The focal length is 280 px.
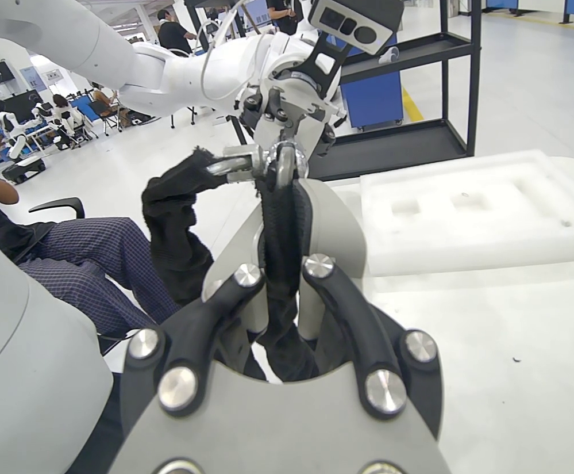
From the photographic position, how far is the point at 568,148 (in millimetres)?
1247

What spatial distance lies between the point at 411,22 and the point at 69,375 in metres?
4.853

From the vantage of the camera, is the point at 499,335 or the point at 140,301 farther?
the point at 140,301

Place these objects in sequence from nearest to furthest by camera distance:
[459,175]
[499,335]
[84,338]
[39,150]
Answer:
[499,335]
[84,338]
[459,175]
[39,150]

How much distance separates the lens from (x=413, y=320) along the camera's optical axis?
13.35 inches

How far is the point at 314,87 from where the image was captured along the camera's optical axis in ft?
0.853

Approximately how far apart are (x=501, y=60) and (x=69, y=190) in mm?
4694

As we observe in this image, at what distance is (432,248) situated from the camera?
0.353m

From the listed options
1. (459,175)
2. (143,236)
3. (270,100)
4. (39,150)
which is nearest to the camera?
(270,100)

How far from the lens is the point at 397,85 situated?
159.7 cm

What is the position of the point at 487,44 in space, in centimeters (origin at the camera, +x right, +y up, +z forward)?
(228.4, 216.8, 272.3)

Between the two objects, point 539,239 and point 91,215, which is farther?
point 91,215

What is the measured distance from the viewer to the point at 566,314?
286 millimetres

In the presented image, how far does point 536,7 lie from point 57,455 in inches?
164.48

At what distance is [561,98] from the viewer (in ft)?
5.201

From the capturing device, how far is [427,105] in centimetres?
186.4

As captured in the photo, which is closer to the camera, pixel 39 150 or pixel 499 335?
pixel 499 335

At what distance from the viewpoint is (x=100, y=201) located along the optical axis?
248.2 centimetres

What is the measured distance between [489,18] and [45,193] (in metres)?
6.260

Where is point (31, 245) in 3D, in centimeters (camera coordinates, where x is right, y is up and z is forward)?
(-86.1, -3.3, 89.6)

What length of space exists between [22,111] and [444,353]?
6003 mm

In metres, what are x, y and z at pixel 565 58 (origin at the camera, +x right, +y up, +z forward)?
(2.438, 1.515, 2.008)

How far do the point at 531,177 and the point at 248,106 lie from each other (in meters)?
0.434
